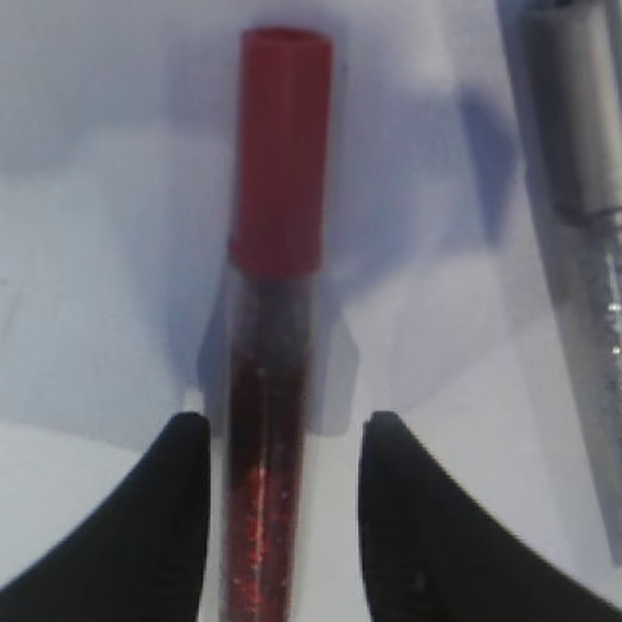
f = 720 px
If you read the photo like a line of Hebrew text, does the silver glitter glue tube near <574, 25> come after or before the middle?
before
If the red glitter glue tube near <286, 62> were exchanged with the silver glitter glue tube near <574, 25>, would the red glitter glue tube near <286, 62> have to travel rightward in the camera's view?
yes
